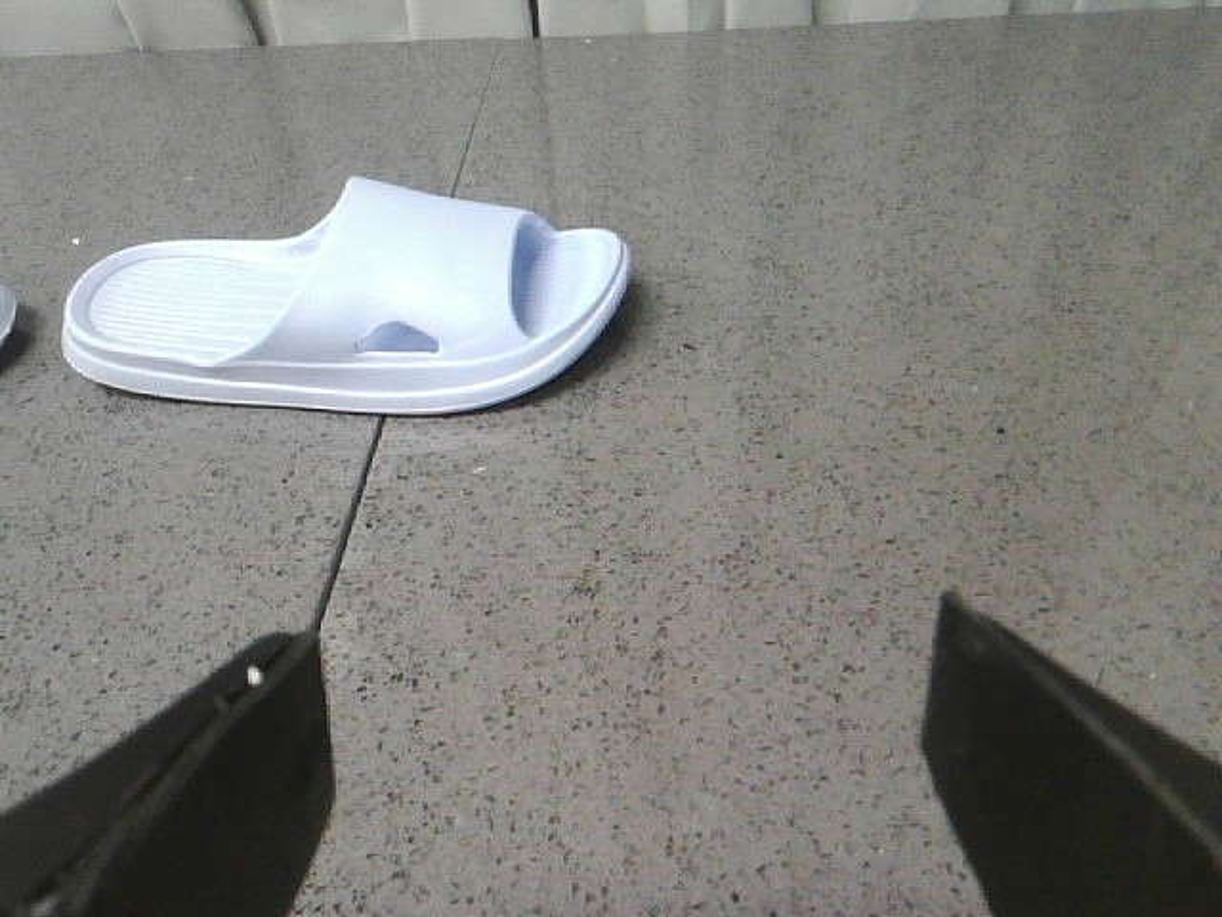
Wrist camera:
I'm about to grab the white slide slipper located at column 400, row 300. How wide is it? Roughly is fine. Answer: Roughly 98 millimeters.
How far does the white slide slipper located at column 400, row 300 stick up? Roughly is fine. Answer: Roughly 58 millimeters.
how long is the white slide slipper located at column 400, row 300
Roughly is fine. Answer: Roughly 229 millimeters.
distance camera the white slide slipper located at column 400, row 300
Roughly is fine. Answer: Roughly 363 millimeters.
